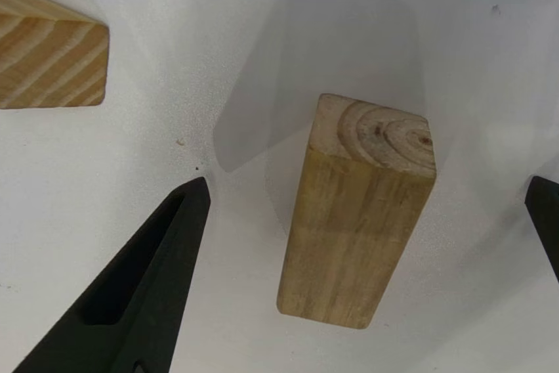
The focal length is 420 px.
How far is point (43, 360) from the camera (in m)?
0.068
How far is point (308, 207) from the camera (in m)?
0.101
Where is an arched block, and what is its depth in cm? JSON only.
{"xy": [356, 210], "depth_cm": 10.0}
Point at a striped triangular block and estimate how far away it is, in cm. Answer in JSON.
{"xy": [15, 52], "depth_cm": 9.8}
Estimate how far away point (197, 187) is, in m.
0.129
